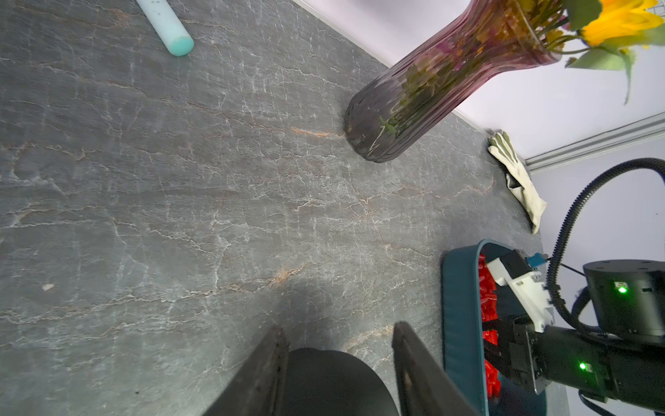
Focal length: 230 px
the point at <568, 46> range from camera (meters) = 0.18
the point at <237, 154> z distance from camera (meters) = 0.25
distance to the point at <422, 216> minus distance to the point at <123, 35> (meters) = 0.17
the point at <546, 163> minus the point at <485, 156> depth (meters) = 0.14
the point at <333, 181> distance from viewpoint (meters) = 0.31
